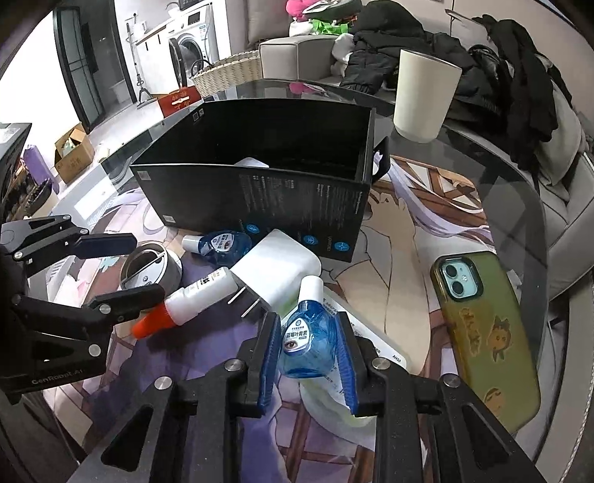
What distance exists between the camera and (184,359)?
0.131 metres

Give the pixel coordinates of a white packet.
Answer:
(376,339)

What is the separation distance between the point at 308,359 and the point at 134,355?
0.439 ft

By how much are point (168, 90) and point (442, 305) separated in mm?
2731

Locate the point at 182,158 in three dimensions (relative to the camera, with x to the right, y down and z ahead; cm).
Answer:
(-11.1, -8.2, 20.3)

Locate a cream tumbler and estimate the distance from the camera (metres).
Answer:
(424, 97), 0.229 metres

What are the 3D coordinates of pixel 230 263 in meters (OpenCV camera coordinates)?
(-0.046, 0.015, 0.160)

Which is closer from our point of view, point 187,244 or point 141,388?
point 141,388

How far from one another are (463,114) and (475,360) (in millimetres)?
695

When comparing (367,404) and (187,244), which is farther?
(187,244)

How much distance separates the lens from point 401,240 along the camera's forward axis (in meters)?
0.182

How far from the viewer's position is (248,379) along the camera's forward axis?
7.0 centimetres

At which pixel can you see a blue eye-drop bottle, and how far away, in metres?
(306, 336), 0.105 metres

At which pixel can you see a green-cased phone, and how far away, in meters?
(484, 323), 0.123 meters

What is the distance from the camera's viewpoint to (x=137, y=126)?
160.5 centimetres

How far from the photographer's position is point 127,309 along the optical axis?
112 millimetres

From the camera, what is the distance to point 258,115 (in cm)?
21.2

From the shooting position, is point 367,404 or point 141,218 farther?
point 141,218

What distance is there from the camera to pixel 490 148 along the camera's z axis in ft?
1.559

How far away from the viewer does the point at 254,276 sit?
0.453ft

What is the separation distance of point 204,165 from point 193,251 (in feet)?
0.237
